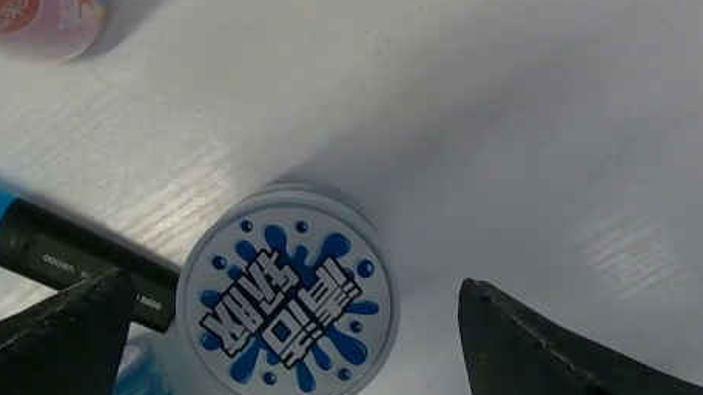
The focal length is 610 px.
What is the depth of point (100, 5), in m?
0.216
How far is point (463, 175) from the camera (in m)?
0.233
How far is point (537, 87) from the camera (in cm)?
22.8
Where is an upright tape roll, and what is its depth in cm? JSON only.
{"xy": [287, 300], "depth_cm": 16.9}
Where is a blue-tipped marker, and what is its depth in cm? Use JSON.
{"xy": [23, 239], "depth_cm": 22.5}
